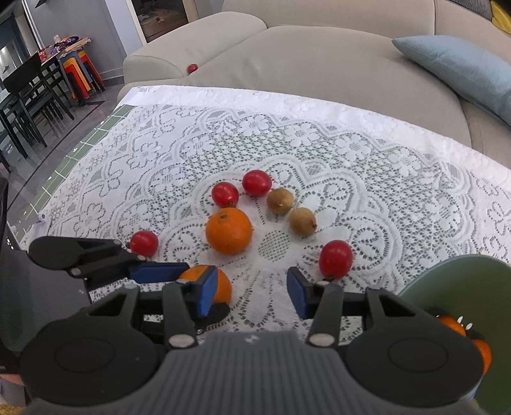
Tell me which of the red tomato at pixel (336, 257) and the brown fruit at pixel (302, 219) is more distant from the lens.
The brown fruit
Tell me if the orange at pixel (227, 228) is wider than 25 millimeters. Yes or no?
Yes
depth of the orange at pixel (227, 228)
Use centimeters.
Approx. 21.3 centimeters
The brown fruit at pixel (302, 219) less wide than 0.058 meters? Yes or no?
Yes
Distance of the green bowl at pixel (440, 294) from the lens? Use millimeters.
Approx. 136 millimeters
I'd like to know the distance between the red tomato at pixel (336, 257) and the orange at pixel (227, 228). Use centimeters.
Approx. 9.8 centimeters
